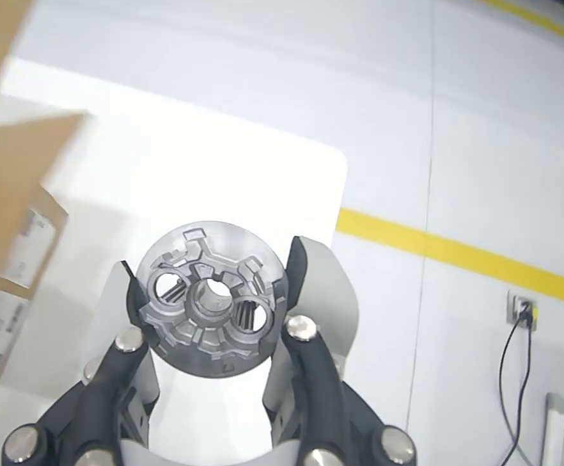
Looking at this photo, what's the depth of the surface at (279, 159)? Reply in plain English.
The camera is separated from the surface at (279, 159) by 432 millimetres.

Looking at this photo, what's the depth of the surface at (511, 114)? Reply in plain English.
The camera is separated from the surface at (511, 114) by 1500 millimetres.

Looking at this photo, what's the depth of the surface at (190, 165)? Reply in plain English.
The camera is separated from the surface at (190, 165) by 398 millimetres.

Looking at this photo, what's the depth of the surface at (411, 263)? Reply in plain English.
The camera is separated from the surface at (411, 263) by 1090 millimetres.

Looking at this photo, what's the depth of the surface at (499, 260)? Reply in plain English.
The camera is separated from the surface at (499, 260) by 1189 millimetres.

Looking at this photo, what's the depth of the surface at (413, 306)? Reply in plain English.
The camera is separated from the surface at (413, 306) by 1029 millimetres.

